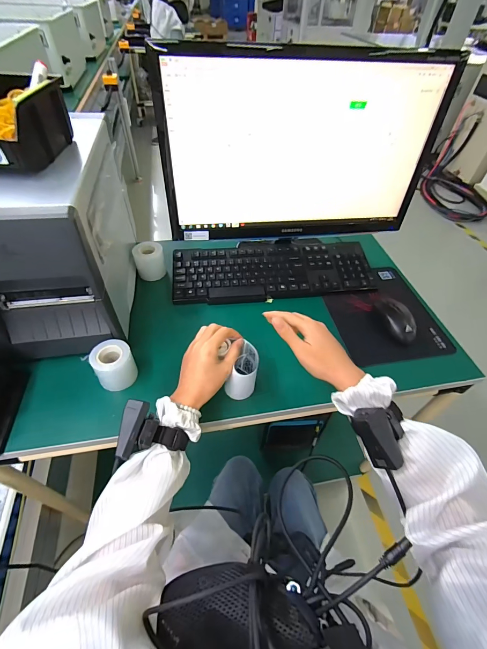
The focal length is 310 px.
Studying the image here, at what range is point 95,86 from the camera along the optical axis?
1550mm

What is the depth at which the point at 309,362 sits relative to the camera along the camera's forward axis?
40.7 centimetres

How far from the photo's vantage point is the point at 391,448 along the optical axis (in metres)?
0.341

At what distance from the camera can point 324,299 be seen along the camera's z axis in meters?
0.655

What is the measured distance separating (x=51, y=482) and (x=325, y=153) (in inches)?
36.21

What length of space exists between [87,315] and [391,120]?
2.021 ft

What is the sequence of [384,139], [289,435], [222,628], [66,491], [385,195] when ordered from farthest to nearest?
1. [289,435]
2. [66,491]
3. [385,195]
4. [384,139]
5. [222,628]

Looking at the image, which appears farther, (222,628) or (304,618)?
(222,628)

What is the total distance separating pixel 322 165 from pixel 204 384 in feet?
1.522

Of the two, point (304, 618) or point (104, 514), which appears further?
point (104, 514)

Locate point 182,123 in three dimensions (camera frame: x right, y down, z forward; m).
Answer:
(-0.100, -0.330, 0.503)

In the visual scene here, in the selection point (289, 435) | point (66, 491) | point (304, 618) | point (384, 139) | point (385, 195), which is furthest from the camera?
point (289, 435)

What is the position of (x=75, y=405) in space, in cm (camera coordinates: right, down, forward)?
(-32.2, 15.5, 58.6)

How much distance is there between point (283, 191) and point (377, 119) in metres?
0.195

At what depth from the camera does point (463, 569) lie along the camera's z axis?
0.283 meters

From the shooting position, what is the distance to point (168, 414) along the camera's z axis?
39.7 cm

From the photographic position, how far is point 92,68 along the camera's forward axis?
170.4cm

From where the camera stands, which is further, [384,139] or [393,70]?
[384,139]

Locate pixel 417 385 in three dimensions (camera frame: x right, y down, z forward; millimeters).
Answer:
(321, 112, 564)

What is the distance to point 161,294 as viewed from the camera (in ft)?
2.145

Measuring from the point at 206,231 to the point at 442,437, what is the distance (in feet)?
1.733

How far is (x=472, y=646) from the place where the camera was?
0.787 ft

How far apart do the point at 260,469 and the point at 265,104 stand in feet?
3.211
